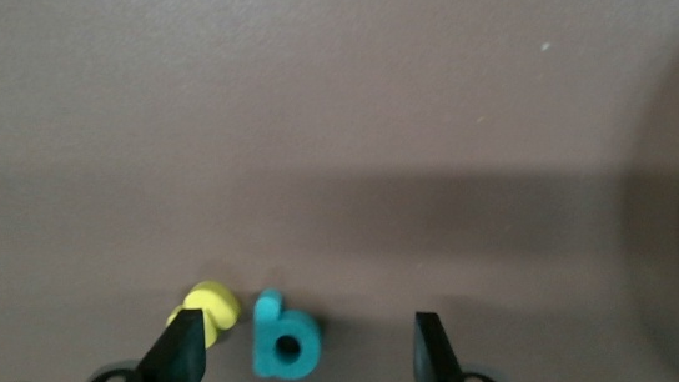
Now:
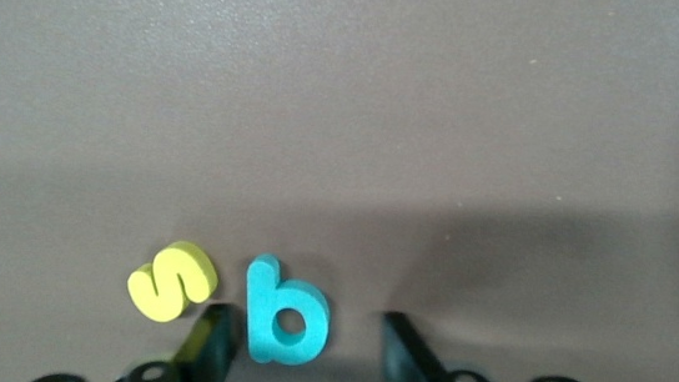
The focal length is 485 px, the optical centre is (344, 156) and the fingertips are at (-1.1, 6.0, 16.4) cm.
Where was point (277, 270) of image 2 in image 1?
[279, 304]
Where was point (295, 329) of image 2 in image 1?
[293, 350]
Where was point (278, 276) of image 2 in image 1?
[280, 309]
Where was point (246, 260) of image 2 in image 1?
[254, 295]
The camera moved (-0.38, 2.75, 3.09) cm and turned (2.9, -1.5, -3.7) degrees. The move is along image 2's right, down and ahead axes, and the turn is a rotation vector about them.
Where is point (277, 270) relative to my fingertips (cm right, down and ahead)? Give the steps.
Match in image 1: (279, 304)
Lens distortion: small
With the camera's turn undone = (279, 304) rotated by (-2.9, 1.5, 3.7) degrees = (281, 327)
Disparity in y = 327 − 270 = 57 px
Pixels from centre = 327 − 156 = 171 px
Depth = (focal length × move down − pixels from centre × move ahead) ÷ disparity = (485 × 2.75 − 171 × 3.09) ÷ 57 = (1333.75 − 528.39) ÷ 57 = 805.36 ÷ 57 = 14.1 cm
Right of the camera = (x − centre x) × depth ÷ focal length = (277 − 344) × 14.1 ÷ 485 = -1.9 cm
Down from the camera = (y − centre y) × depth ÷ focal length = (270 − 156) × 14.1 ÷ 485 = 3.3 cm
Offset = (right, down, depth) − fingertips = (-1.9, 3.3, 14.1) − (-1.1, 6.0, 16.4) = (-0.8, -2.7, -2.3) cm
Would the fingertips close on that exact spot? no
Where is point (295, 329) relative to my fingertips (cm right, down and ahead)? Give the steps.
Match in image 1: (293, 350)
Lens distortion: small
With the camera's turn undone = (293, 350) rotated by (-2.9, 1.5, 3.7) degrees = (291, 375)
Disparity in y = 375 − 329 = 46 px
Pixels from centre = 375 − 156 = 219 px
Depth = (focal length × move down − pixels from centre × move ahead) ÷ disparity = (485 × 2.75 − 219 × 3.09) ÷ 46 = (1333.75 − 676.71) ÷ 46 = 657.04 ÷ 46 = 14.3 cm
Right of the camera = (x − centre x) × depth ÷ focal length = (295 − 344) × 14.3 ÷ 485 = -1.4 cm
Down from the camera = (y − centre y) × depth ÷ focal length = (329 − 156) × 14.3 ÷ 485 = 5.1 cm
Offset = (right, down, depth) − fingertips = (-1.4, 5.1, 14.3) − (-1.1, 6.0, 16.4) = (-0.3, -0.9, -2.1) cm
Would the fingertips close on that exact spot? maybe
